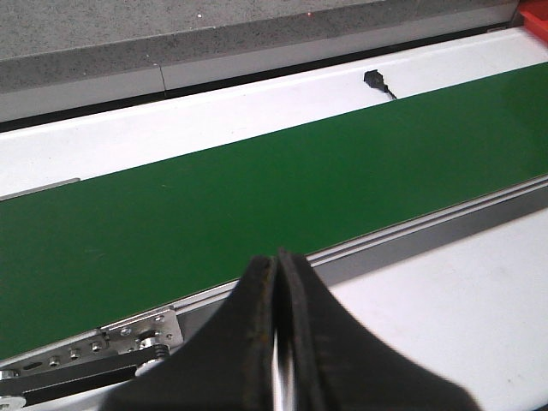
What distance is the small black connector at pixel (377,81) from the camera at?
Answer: 59.7 centimetres
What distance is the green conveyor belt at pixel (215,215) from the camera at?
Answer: 36.9 centimetres
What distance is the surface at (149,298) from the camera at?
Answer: 31.8 centimetres
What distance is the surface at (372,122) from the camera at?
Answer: 44.9 centimetres
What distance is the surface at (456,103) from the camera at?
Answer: 47.0 centimetres
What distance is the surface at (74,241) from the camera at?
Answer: 35.0 centimetres
